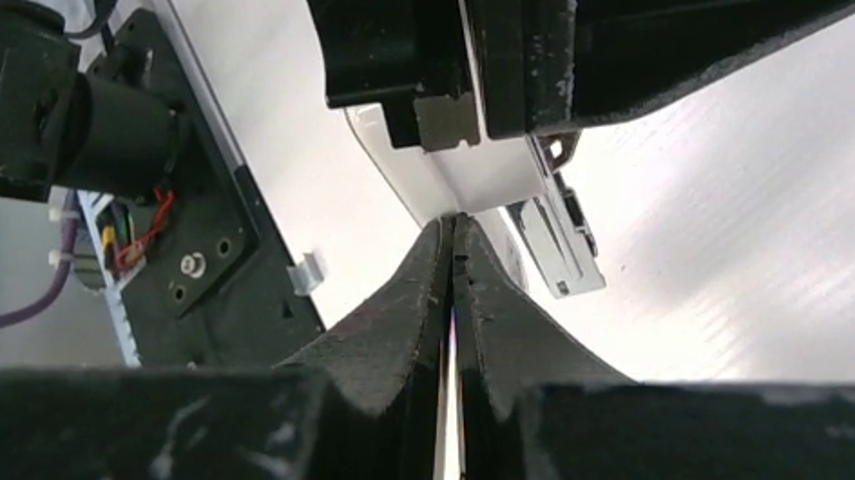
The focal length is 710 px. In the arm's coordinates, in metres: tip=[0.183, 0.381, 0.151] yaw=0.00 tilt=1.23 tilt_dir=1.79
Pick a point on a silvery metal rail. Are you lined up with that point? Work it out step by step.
Silvery metal rail: pixel (558, 236)
Spot straight below the gripper: (647, 285)
Error right in the picture ~ 0.017 m (as if seen from straight overhead; perspective puts the point's pixel left of the landing spot)
Error up in the picture ~ 0.001 m
Picture right, in the arm's axes = (cos(yaw), sin(yaw)) = (cos(0.00), sin(0.00)) = (1.000, 0.000)
Picture up, in the arm's axes = (-sin(yaw), cos(yaw)) = (0.000, 1.000)
Move = error right * picture right + error up * picture up = 0.017 * (1.000, 0.000) + 0.001 * (0.000, 1.000) = (0.017, 0.001) m
Target = tip + move = (0.183, 0.381) + (0.017, 0.001) = (0.200, 0.382) m
Length of the move = sqrt(0.017**2 + 0.001**2) = 0.017 m
Lined up (within 0.02 m)? 0.017 < 0.02, so yes
